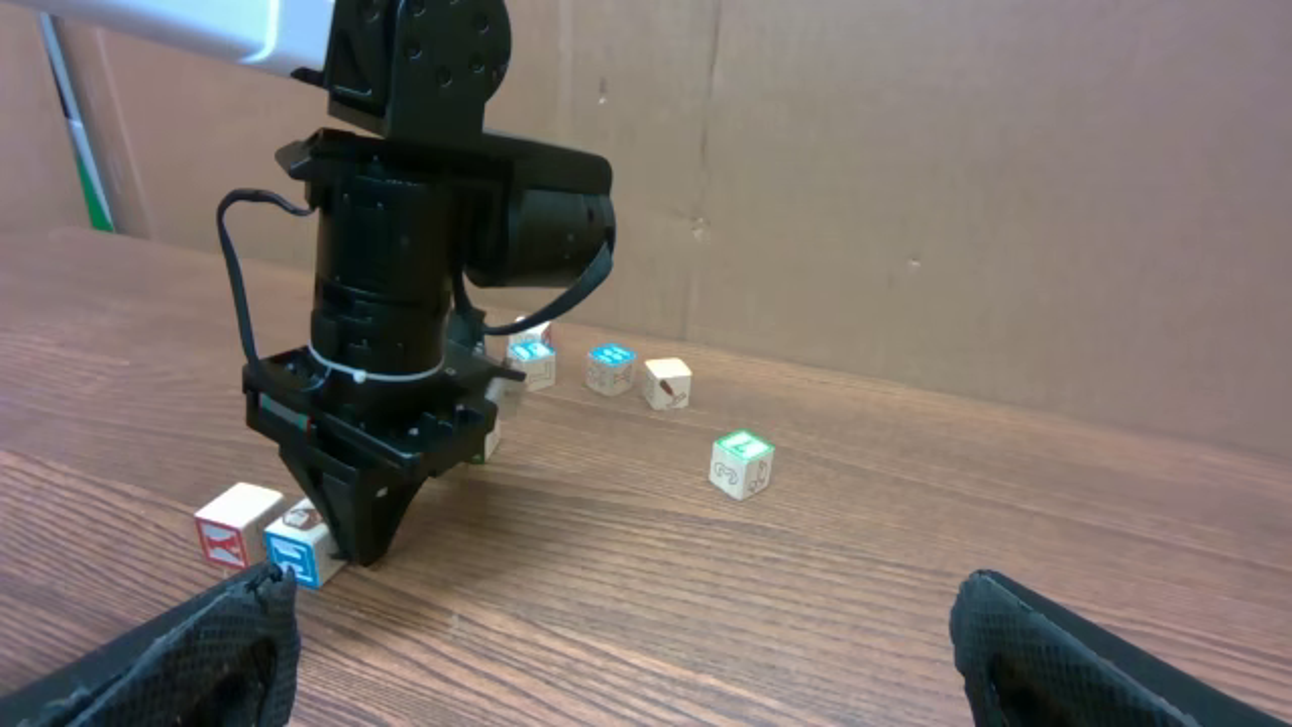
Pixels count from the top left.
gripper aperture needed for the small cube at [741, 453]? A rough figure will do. 4 cm.
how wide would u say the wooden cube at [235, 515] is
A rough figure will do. 3 cm.
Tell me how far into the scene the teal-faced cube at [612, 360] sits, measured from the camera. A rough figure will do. 53 cm.
